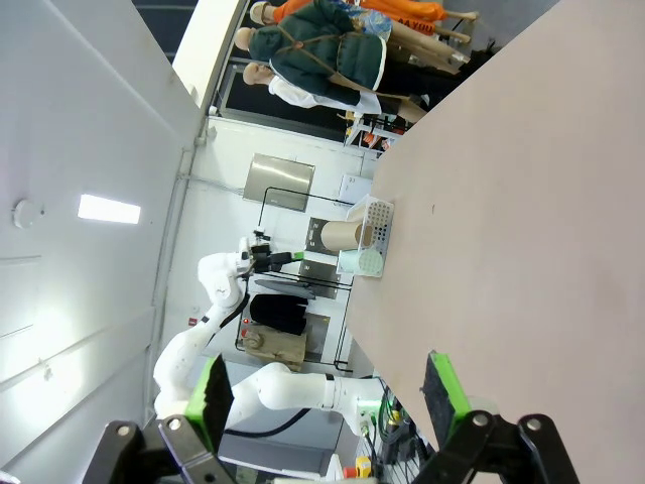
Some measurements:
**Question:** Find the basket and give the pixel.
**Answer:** x=375, y=237

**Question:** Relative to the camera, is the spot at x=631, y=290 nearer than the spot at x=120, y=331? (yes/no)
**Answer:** yes

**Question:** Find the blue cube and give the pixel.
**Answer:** no blue cube visible

